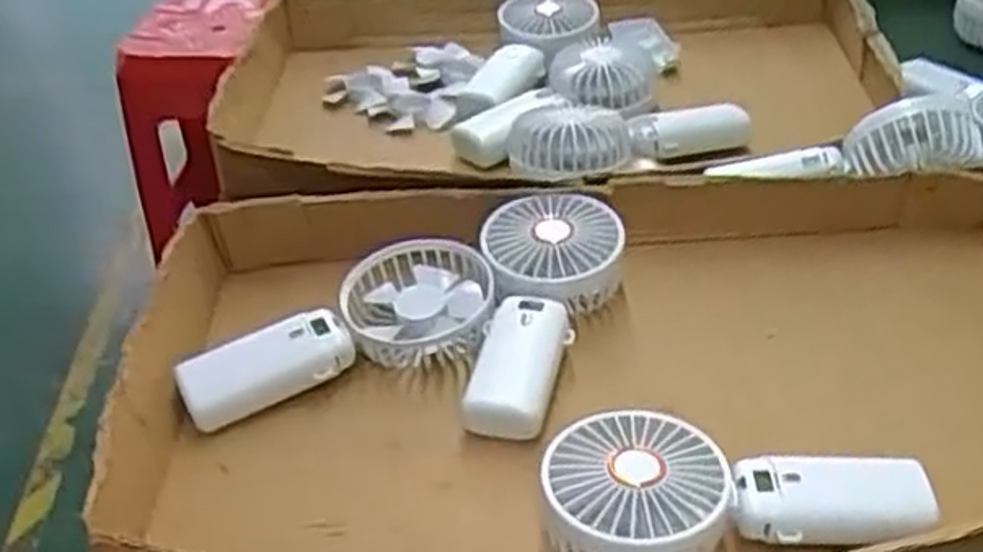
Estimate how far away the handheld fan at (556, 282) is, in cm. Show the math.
Endpoints: (558, 191), (532, 440)
Actual span: about 14.9 cm
Apparent span = sqrt((558 - 532)^2 + (440 - 191)^2) = 250 px
Focal length: about 1010 px
Distance from the camera = focal length * actual span / apparent span = 1010 * 14.9 / 250 = 60.2 cm
